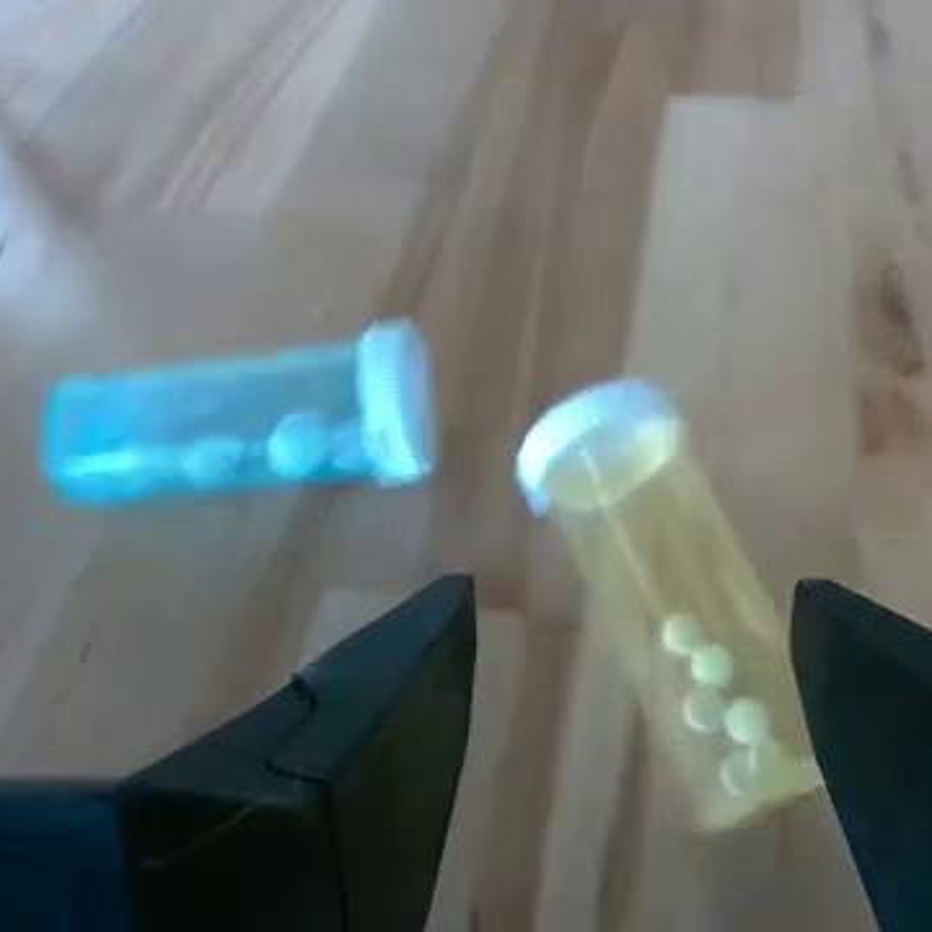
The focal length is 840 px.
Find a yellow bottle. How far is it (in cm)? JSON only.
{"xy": [676, 638], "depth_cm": 13.2}
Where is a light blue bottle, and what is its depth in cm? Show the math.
Location: (236, 438)
Edges: (40, 427), (430, 399)
Size in the image = √((430 - 40)² + (427 - 399)²) = 391 px
True size ≈ 6.7 cm
Depth = focal length × true size / size in the image = 840 × 6.7 / 391 = 14.4 cm
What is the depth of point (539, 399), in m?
0.161
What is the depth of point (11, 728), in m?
0.131
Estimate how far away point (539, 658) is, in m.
0.132
